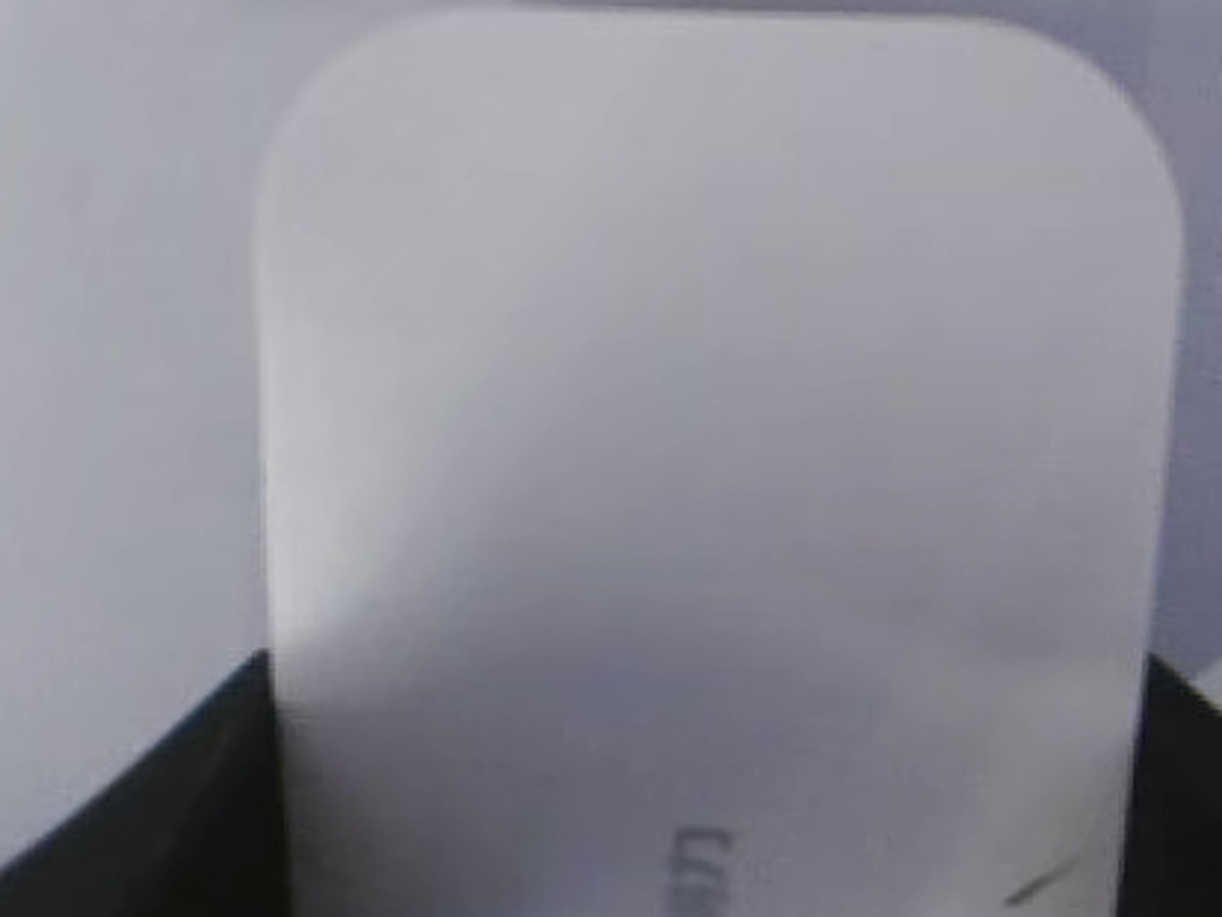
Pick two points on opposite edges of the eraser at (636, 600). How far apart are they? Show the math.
True size ~ 6.0 cm
Endpoints: (270, 600), (1152, 600)
Size in pixels = 1152 - 270 = 882 px
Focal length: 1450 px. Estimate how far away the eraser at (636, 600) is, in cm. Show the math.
Distance = focal length * true size / size in pixels = 1450 * 6.0 / 882 = 9.9 cm
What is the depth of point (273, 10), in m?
0.12
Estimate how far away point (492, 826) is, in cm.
10.5
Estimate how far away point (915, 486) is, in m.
0.10
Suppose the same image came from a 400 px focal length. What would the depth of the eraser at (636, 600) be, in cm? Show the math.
Distance = focal length * true size / size in pixels = 400 * 6.0 / 882 = 2.7 cm
